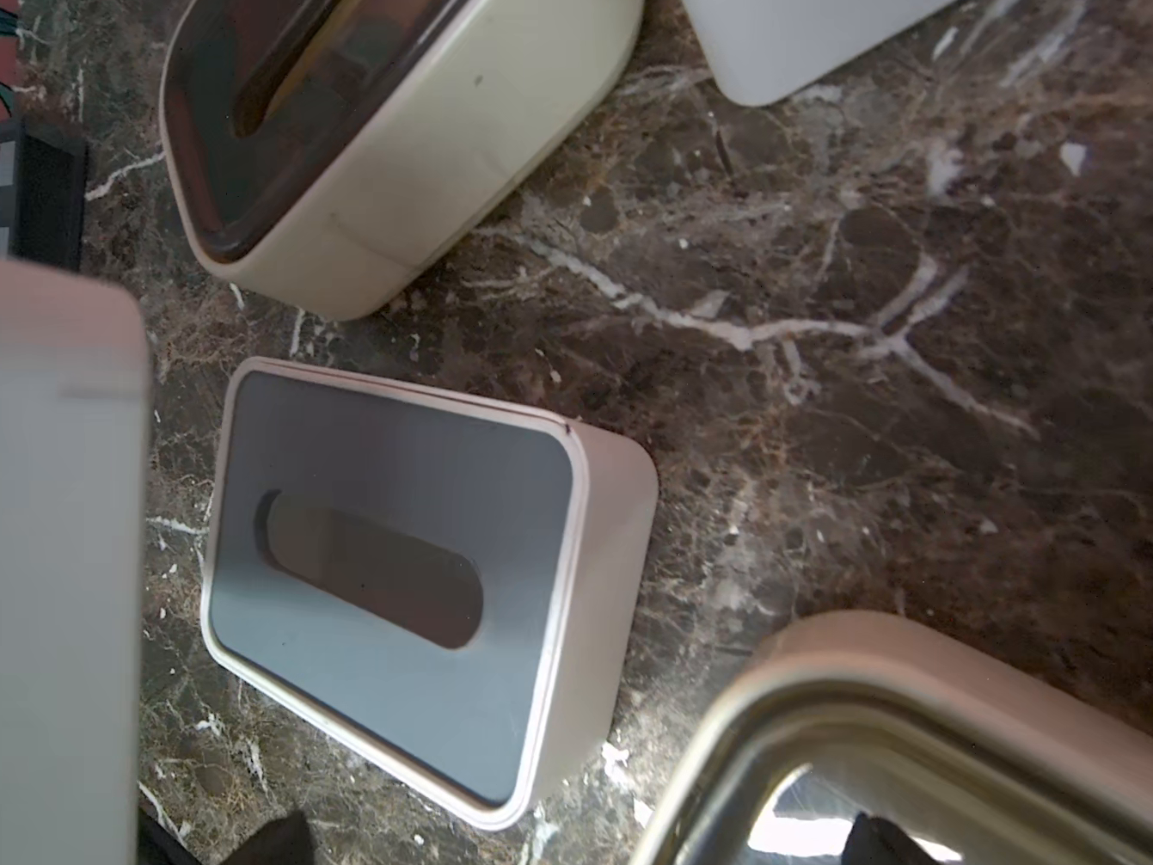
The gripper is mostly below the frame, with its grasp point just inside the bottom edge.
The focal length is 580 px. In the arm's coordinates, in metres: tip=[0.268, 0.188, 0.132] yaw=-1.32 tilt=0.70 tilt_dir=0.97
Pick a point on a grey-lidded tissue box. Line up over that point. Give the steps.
Grey-lidded tissue box: at (427, 542)
Going straight down, the gripper lands at: (679, 750)
Offset right in the picture ≈ -0.090 m
Offset up in the picture ≈ 0.047 m
Picture right, in the arm's axes = (cos(yaw), sin(yaw)) = (cos(-1.32), sin(-1.32)) = (0.248, -0.969)
Picture up, in the arm's axes = (-sin(yaw), cos(yaw)) = (0.969, 0.248)
Move = offset right * picture right + offset up * picture up = -0.090 * (0.248, -0.969) + 0.047 * (0.969, 0.248) = (0.023, 0.099) m
New position = tip + move = (0.268, 0.188) + (0.023, 0.099) = (0.291, 0.287) m
Distance to move = sqrt(0.023^2 + 0.099^2) = 0.102 m
Lined up to begin with (within 0.02 m)? 0.102 >= 0.02, so no
